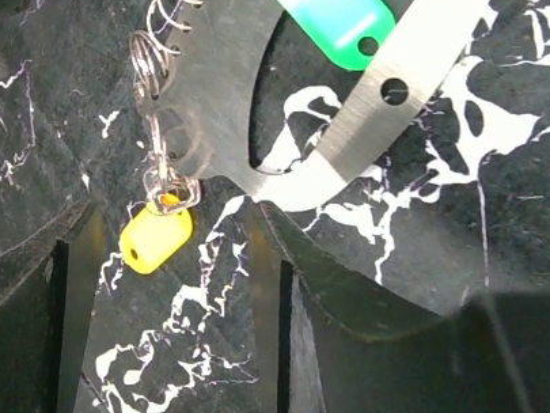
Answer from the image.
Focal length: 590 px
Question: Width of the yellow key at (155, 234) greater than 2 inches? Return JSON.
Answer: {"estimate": false}

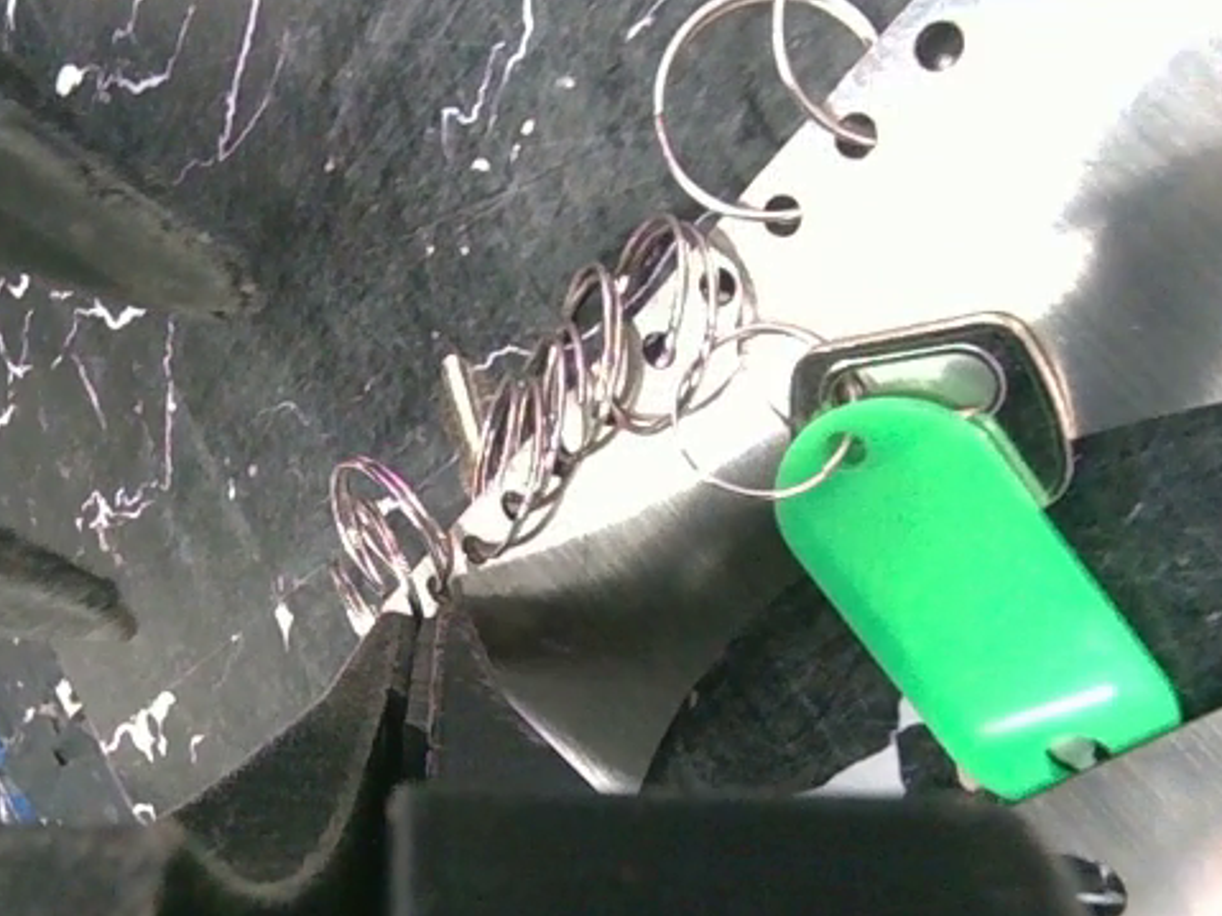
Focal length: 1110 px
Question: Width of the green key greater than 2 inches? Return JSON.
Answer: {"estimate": false}

